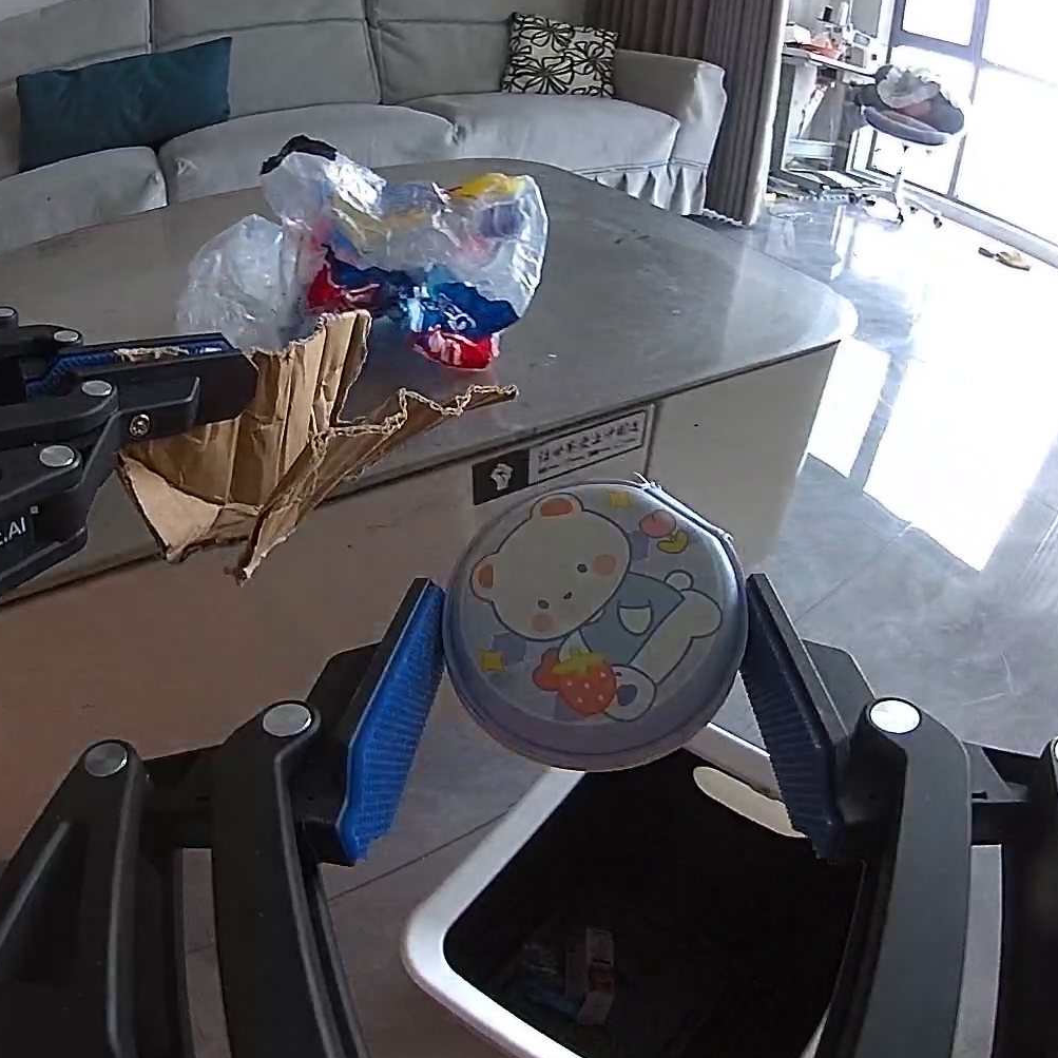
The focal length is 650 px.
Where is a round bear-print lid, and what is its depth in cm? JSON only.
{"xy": [599, 641], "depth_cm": 10.5}
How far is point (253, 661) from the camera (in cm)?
29.7
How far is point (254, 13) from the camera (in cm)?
146.5
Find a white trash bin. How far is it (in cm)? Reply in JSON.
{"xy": [488, 895], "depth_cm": 25.2}
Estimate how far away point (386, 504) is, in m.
0.301
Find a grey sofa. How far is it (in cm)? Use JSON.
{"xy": [277, 93], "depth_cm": 157.9}
